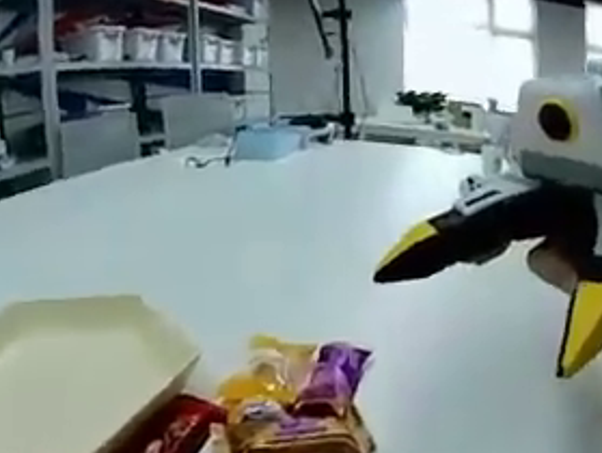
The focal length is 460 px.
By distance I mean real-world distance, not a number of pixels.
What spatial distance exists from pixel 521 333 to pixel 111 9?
11.141 feet

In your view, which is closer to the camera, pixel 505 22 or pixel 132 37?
pixel 132 37

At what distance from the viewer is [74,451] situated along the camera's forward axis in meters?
0.207

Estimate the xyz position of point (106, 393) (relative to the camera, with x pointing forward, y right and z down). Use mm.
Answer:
(261, -126, 105)

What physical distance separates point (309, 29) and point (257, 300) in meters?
5.086

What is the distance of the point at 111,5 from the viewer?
277.3 centimetres

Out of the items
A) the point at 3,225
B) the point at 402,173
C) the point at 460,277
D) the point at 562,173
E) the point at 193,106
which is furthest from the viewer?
the point at 193,106

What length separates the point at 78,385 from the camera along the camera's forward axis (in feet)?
0.877

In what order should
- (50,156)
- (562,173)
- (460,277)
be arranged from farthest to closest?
(50,156)
(460,277)
(562,173)

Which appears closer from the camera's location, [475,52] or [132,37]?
[132,37]

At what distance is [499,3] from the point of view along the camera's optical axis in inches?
179.37

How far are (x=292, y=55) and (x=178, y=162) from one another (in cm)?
414.1

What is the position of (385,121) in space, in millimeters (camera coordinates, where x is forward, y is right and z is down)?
(3493, 663, -836)

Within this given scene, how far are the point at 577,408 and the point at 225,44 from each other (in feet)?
13.153

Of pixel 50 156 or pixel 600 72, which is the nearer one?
pixel 600 72

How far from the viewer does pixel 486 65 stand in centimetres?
481.0

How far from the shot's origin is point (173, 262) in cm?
50.6

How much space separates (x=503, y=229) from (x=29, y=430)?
1.047ft

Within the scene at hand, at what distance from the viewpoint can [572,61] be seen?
441.7cm

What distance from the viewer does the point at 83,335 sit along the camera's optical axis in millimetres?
329

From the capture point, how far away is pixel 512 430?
242mm

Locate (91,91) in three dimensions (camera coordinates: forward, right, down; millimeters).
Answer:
(2942, -1448, -1033)

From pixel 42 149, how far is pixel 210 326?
2553 mm
